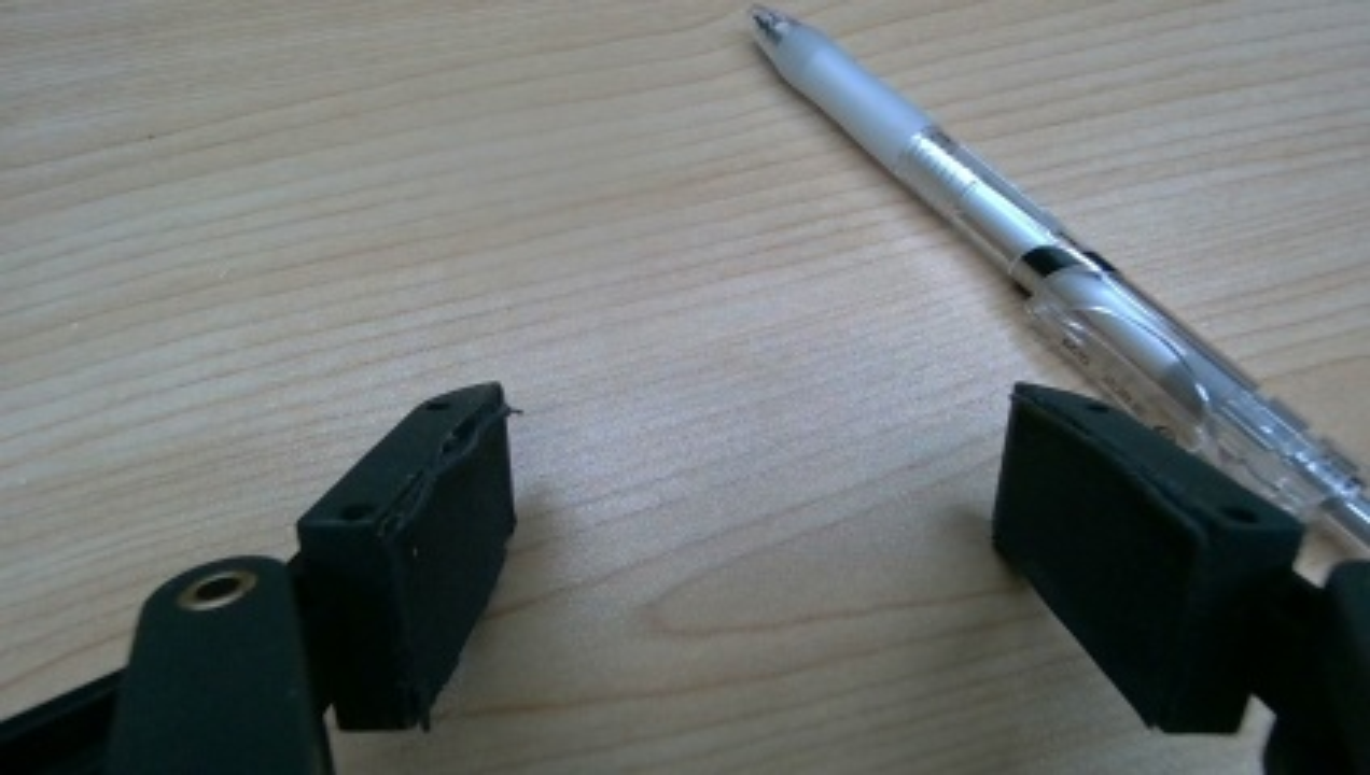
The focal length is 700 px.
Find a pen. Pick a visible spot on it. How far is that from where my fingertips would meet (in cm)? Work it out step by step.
Where the fingertips would meet: at (745, 434), depth ≈ 11.4 cm
Pen: at (1109, 330), depth ≈ 11.4 cm
Forward = object depth - fingertip depth = 11.4 - 11.4 = 0.0 cm
Right of the fingertips ≈ 6.0 cm
Down from the fingertips ≈ -1.7 cm
Total distance = √(forward² + right² + down²) = √(0.0² + 6.0² + (-1.7)²) = 6.2 cm
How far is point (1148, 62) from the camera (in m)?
0.157
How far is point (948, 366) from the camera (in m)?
0.119
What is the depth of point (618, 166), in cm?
14.2
